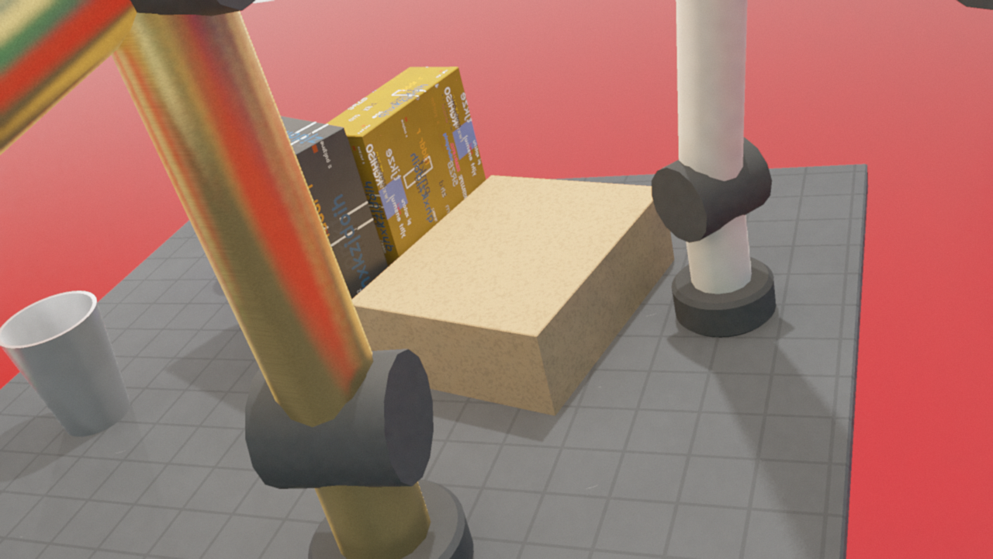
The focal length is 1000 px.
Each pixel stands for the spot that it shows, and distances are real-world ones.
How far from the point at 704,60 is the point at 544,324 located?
0.229 meters

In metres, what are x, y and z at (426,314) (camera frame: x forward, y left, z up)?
(0.825, 0.058, -0.029)

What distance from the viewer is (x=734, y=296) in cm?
83.1

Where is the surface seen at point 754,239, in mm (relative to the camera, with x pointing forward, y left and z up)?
(967, -249, 39)

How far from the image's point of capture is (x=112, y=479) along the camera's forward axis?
860mm

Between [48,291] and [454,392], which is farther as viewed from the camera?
[48,291]

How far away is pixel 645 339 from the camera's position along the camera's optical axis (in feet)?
2.843

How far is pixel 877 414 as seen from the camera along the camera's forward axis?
1.912 metres

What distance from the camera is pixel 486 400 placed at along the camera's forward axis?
839 millimetres

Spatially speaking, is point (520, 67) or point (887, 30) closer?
point (887, 30)

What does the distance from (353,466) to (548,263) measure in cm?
31.4

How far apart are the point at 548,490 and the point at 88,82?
5238 millimetres

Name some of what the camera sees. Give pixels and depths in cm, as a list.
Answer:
- box (520, 288): 82.8 cm

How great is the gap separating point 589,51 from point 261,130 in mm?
3661

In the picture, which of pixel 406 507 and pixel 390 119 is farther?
pixel 390 119

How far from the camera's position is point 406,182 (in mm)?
919

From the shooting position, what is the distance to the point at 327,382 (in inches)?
22.76

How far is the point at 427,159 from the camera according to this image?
94.2cm
